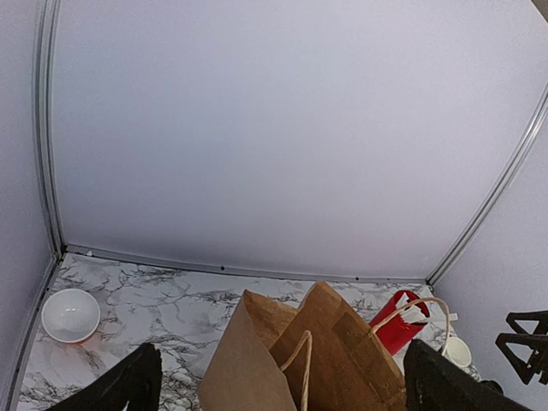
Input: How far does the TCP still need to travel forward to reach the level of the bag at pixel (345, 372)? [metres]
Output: about 0.136 m
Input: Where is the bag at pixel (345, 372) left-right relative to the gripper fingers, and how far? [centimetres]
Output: right by 7.9 cm
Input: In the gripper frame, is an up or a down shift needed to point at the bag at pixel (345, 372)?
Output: down
